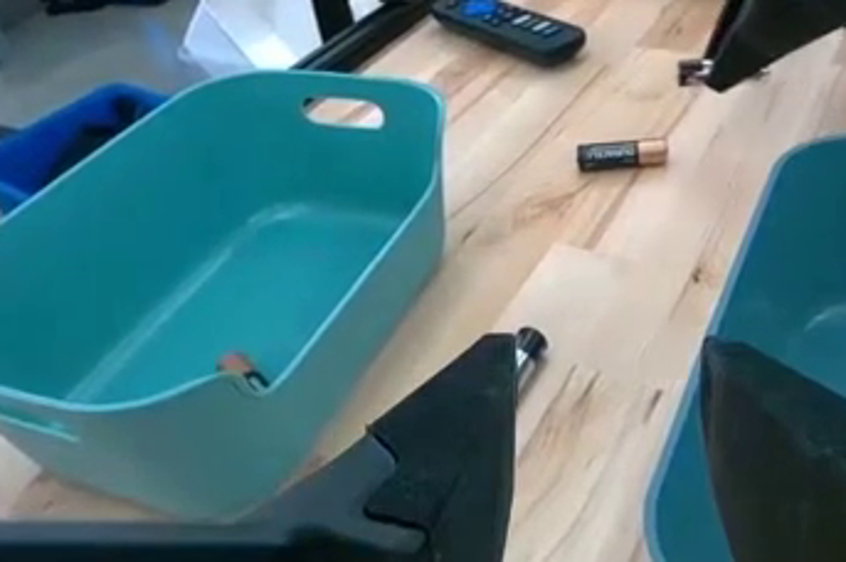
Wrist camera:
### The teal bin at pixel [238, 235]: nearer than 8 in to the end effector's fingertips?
no

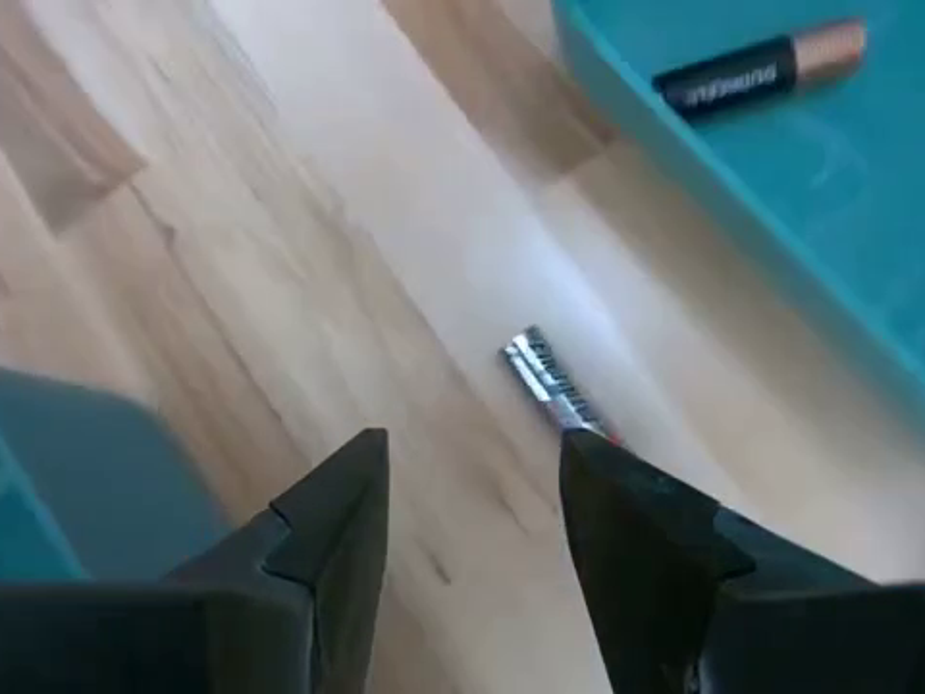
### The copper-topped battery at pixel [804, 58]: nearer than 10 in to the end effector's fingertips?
yes

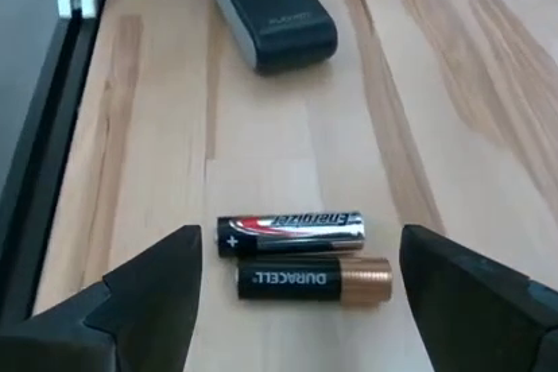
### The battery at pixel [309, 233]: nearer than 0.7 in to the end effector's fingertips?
no

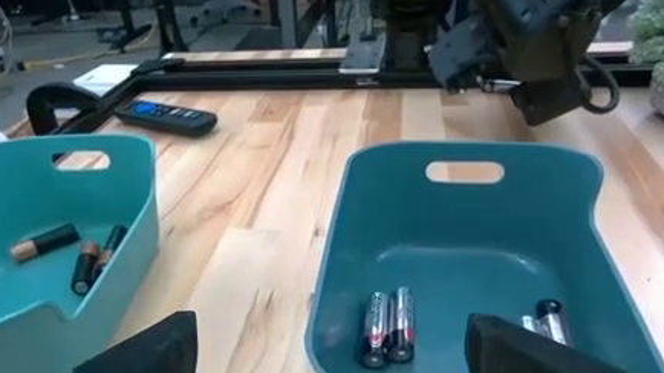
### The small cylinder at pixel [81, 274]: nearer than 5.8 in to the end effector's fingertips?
no

